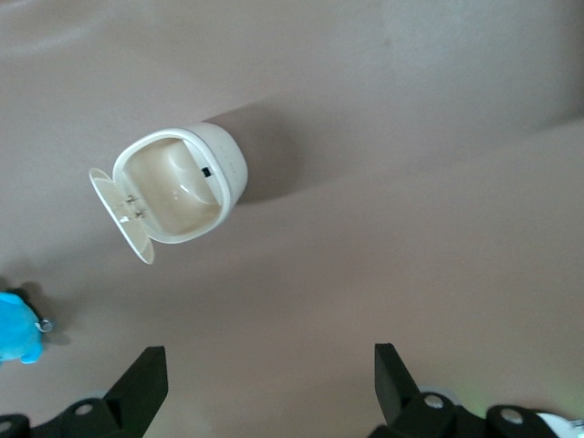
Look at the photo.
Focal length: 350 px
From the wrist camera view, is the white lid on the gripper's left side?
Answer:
Yes
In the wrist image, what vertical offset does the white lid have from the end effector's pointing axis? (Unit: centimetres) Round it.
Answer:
3 centimetres up
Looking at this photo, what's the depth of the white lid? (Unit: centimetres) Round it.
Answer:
39 centimetres
